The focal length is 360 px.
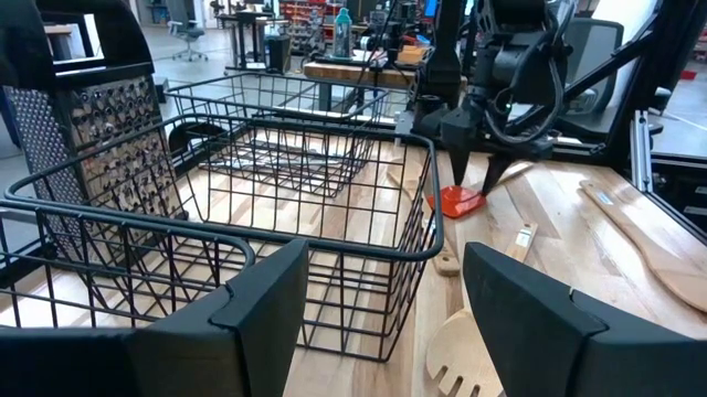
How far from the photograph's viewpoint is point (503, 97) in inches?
17.97

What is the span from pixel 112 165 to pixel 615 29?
317.3cm

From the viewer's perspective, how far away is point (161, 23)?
474.1 centimetres

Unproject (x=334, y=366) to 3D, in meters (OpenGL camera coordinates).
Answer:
(-0.018, -0.133, -0.287)

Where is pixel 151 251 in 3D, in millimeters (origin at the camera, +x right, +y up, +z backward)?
(-232, -57, -403)

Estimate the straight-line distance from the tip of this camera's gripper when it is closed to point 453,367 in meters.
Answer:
0.22

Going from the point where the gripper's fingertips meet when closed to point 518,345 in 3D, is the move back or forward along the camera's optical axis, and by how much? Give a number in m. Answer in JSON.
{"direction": "back", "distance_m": 0.032}

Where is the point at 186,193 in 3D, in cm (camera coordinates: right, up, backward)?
(-25.4, 1.2, -53.3)

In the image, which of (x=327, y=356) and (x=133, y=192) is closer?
(x=327, y=356)

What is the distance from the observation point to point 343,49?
1996 mm

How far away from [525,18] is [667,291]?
1.182 feet

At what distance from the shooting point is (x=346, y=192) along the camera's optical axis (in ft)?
1.90

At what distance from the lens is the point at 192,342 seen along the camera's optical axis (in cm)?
4.7

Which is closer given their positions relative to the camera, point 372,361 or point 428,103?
point 372,361

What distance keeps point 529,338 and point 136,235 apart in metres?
0.40

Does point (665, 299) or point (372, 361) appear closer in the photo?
point (372, 361)

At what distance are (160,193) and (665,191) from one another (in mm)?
895

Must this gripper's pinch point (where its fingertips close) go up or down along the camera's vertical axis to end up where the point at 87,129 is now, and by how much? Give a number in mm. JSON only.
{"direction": "up", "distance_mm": 82}

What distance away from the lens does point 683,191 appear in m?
0.70

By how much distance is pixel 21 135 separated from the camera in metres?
0.30

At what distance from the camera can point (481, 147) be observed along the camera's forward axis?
1.612 ft

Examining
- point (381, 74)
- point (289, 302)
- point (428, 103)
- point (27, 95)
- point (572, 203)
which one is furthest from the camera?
point (381, 74)

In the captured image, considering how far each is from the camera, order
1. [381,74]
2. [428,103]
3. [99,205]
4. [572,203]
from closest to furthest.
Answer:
[99,205] < [572,203] < [428,103] < [381,74]

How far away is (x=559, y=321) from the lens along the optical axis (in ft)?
0.21

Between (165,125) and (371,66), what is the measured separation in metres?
1.62

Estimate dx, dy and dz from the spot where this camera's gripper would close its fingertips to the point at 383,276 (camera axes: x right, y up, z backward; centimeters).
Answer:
(2.0, -6.2, -27.9)

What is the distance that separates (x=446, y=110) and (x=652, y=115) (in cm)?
37.8
